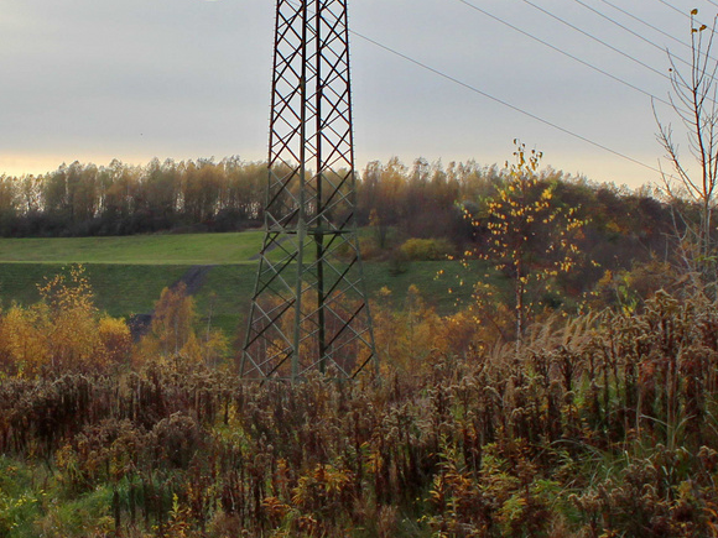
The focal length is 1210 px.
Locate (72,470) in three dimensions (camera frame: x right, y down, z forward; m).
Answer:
(-3.54, 2.50, 14.76)

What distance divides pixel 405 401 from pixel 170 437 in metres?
3.78

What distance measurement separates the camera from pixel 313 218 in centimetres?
2284

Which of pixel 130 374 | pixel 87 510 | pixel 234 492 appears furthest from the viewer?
pixel 130 374

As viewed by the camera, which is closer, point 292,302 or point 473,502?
point 473,502

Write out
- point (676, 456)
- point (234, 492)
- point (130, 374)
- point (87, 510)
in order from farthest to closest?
point (130, 374) > point (87, 510) > point (234, 492) > point (676, 456)

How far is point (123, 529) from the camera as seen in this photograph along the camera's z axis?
11.2m

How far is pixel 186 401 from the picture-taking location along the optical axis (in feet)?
53.0

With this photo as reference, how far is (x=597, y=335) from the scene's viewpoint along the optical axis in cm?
975

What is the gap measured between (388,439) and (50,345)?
189ft

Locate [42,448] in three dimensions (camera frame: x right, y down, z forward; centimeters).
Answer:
(-476, 272, 1792)

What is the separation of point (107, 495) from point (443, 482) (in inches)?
226

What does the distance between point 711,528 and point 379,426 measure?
14.5 feet

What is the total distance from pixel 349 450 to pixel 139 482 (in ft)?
12.4

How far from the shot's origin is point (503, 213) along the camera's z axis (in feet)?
86.8

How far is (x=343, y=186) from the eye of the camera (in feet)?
76.1

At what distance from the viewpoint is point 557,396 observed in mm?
9409

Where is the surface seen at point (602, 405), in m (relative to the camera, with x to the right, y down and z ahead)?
(1.72, 0.97, 9.23)

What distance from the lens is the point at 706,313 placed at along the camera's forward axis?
962 centimetres

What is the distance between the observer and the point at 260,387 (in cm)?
1580

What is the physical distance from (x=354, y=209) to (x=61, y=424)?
728 cm

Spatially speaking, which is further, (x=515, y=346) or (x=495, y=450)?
(x=515, y=346)

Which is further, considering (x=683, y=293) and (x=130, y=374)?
(x=130, y=374)
